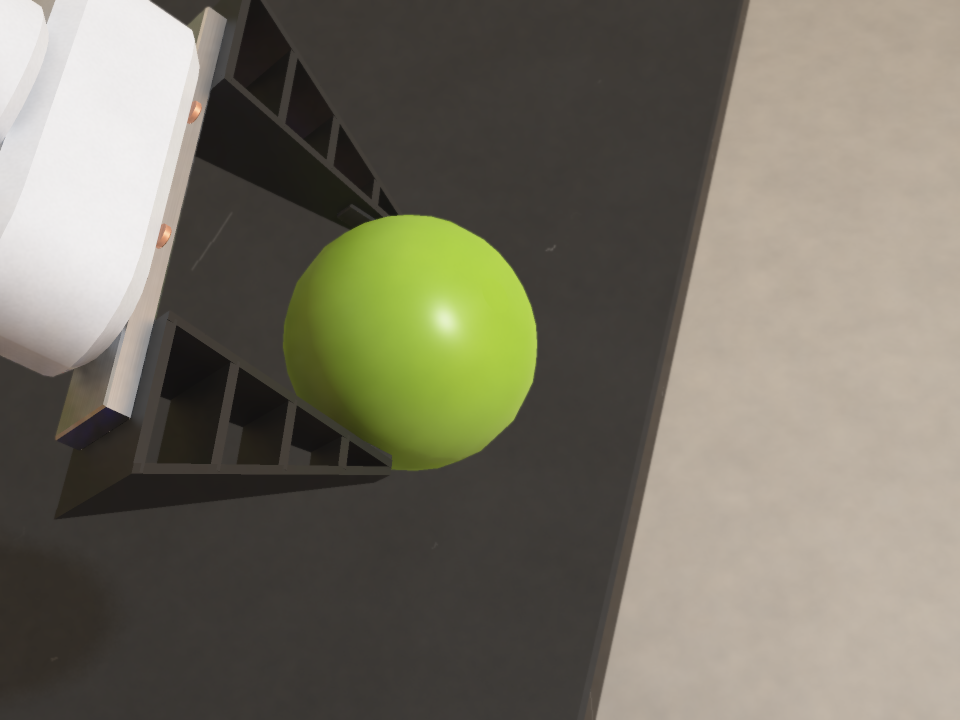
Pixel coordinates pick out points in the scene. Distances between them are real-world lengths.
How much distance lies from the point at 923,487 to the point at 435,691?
0.98m

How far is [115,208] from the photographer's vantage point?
226mm

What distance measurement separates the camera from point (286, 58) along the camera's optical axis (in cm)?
29.3

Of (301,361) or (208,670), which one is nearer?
(301,361)

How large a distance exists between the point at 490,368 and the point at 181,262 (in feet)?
1.24

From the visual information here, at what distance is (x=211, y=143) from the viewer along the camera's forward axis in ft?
0.94

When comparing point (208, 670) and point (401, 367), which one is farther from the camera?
point (208, 670)

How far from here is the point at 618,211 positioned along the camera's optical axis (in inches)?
23.81

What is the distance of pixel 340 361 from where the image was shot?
0.874 ft

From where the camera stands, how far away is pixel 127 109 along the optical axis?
237 mm

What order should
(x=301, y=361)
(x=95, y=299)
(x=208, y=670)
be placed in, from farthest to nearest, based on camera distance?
1. (x=208, y=670)
2. (x=301, y=361)
3. (x=95, y=299)

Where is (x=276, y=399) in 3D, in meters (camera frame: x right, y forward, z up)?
(-0.042, 0.253, -0.008)

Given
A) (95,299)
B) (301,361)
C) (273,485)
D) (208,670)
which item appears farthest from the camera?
(208,670)

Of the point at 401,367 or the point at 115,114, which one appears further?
the point at 401,367

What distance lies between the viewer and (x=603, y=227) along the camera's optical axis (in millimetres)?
597

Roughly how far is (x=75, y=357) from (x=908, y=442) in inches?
48.09

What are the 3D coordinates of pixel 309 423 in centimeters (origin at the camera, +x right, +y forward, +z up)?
(-3.6, 26.0, -1.4)

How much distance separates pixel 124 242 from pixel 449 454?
0.301 ft

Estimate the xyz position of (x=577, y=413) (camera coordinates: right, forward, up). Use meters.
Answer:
(0.041, 0.508, -0.022)

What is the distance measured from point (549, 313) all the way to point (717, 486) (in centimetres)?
79.4

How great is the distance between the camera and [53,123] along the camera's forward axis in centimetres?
22.3

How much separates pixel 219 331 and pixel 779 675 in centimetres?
75.5

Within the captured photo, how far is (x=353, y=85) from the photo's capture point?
2.362 feet
